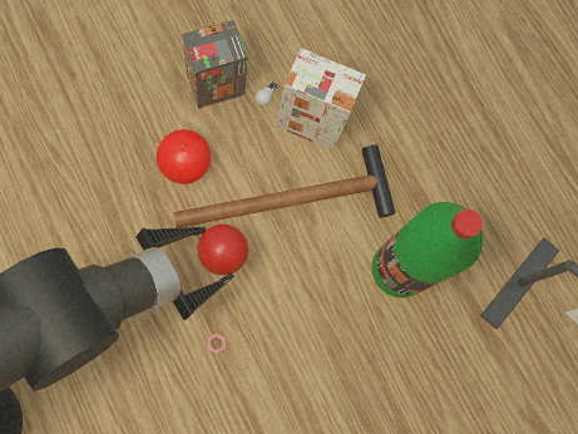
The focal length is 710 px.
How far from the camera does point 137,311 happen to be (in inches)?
33.61

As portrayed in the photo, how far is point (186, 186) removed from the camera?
1.083m

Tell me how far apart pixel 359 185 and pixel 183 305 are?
34.3cm

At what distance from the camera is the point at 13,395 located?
0.973 meters

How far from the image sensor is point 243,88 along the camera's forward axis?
109.8 centimetres

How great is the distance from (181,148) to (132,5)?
0.294 metres

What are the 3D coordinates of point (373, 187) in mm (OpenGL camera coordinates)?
(128, 45, -1088)

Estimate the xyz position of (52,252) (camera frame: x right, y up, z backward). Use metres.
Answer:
(-0.262, -0.039, -0.780)

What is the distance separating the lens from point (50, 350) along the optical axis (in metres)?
0.736

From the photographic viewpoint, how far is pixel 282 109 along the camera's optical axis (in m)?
1.044

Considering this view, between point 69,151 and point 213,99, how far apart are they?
0.234m

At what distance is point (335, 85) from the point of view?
3.178ft

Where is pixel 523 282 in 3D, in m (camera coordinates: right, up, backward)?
(0.346, -0.097, -1.064)

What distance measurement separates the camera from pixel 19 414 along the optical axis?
968 millimetres

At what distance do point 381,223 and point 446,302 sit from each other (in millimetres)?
153

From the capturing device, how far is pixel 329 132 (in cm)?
105.5
